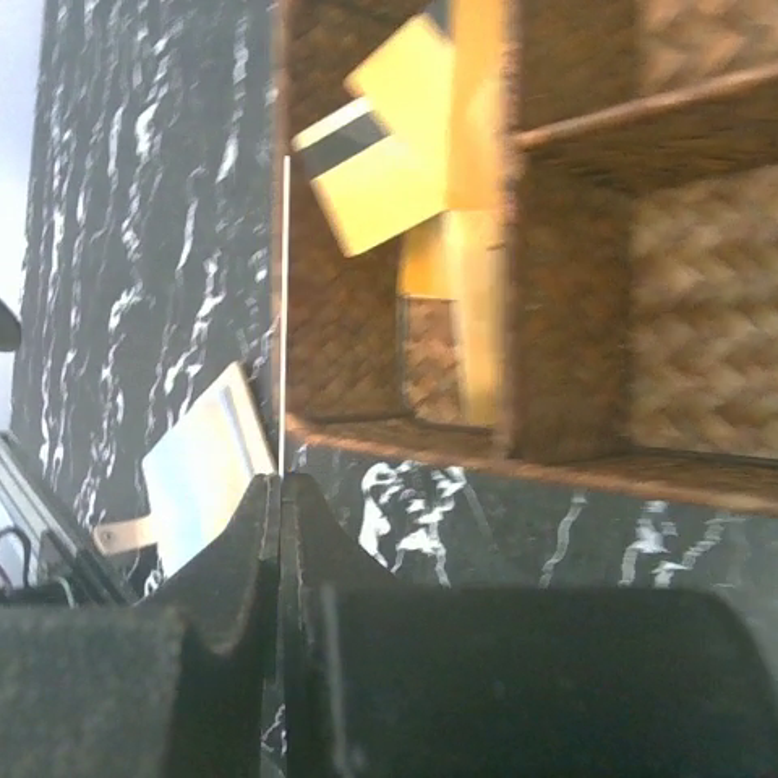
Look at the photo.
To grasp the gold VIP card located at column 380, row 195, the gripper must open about 1.6 in.
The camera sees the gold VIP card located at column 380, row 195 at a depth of 10.6 in.
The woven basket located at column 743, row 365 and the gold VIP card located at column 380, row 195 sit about 5.4 in from each other.
